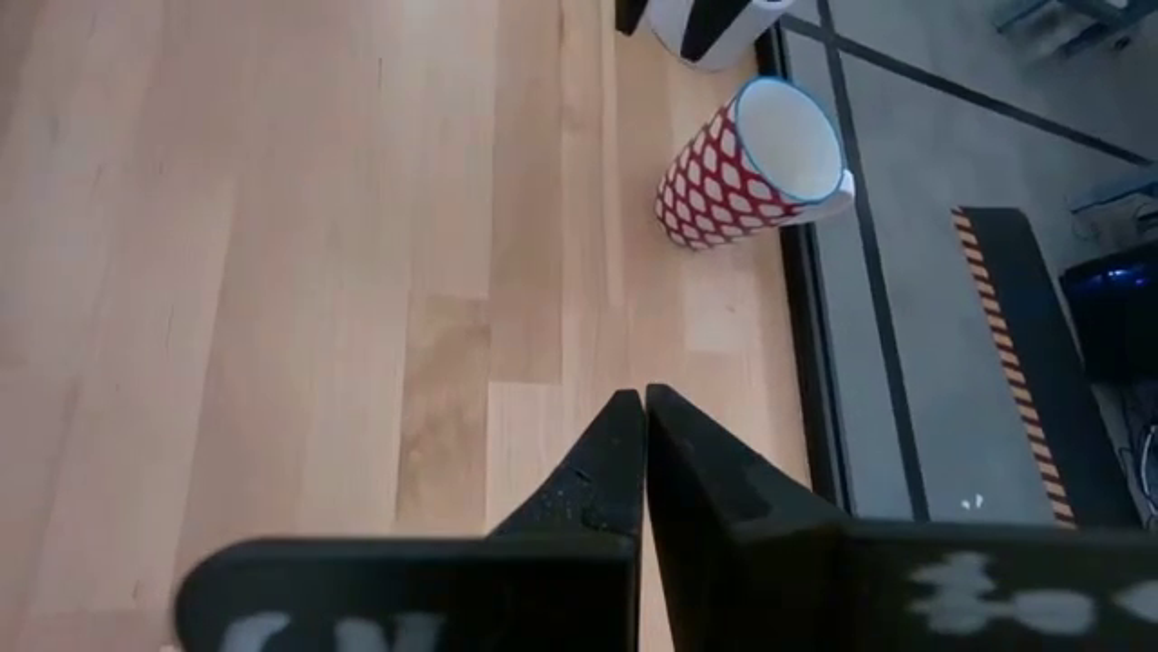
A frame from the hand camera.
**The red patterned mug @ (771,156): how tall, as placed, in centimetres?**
10 centimetres

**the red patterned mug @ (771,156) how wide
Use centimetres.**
8 centimetres

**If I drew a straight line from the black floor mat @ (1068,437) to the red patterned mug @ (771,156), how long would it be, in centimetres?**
234 centimetres

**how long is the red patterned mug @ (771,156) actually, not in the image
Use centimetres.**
11 centimetres

